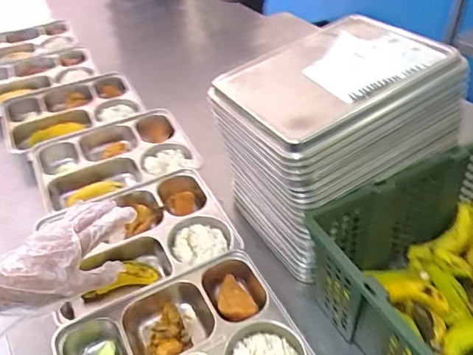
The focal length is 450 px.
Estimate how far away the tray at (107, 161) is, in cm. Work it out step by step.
Edge pixels: (37, 181), (187, 135)
True span ≈ 29.6 cm
Span in the image = √((187 − 37)² + (181 − 135)²) = 157 px
Distance = focal length × true span / span in the image = 450 × 29.6 / 157 = 84.8 cm
